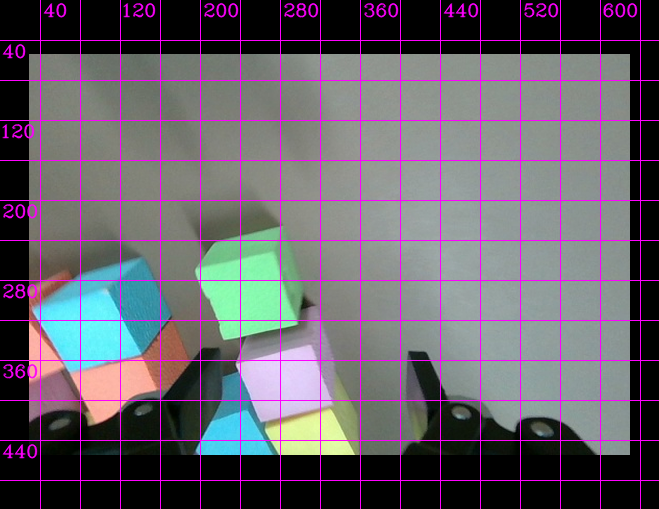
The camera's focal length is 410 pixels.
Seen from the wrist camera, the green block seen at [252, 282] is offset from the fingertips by 2 inches to the left.
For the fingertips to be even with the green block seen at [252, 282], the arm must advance 5 inches.
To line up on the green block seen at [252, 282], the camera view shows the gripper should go up.
